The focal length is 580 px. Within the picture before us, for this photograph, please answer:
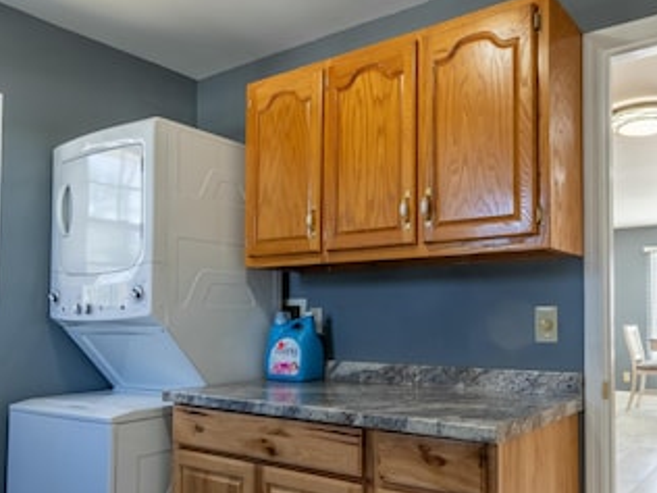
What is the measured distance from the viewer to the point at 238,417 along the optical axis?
6.13 feet

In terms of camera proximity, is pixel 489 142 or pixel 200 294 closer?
pixel 489 142

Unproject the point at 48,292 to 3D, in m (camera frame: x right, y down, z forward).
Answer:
(-1.12, 0.21, 2.69)

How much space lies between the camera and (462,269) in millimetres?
2110

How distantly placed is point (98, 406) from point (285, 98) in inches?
52.1

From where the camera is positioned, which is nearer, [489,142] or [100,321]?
[489,142]

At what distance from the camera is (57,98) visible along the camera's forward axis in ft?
9.22

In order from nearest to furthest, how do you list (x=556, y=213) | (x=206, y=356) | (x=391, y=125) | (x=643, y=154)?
(x=556, y=213)
(x=391, y=125)
(x=206, y=356)
(x=643, y=154)

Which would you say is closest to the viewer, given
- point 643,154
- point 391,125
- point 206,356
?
point 391,125

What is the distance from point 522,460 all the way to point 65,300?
1947 mm

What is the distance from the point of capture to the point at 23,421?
2.42m

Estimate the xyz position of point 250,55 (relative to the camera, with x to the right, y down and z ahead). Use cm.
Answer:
(-33, -90, 298)

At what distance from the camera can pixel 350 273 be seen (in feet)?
8.15

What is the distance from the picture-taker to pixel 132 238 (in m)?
2.33

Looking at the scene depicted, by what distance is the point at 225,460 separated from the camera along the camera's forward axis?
190 centimetres

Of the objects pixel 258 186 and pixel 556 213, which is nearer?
pixel 556 213

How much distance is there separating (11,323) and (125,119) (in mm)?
1053

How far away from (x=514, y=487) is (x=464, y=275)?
928 mm

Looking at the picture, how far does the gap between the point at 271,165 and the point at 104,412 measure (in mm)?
1061

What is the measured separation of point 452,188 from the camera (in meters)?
1.78

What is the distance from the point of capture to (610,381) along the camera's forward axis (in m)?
1.68

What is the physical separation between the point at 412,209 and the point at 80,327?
1.52 m

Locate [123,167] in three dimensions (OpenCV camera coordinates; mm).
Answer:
(-729, -282, 2390)
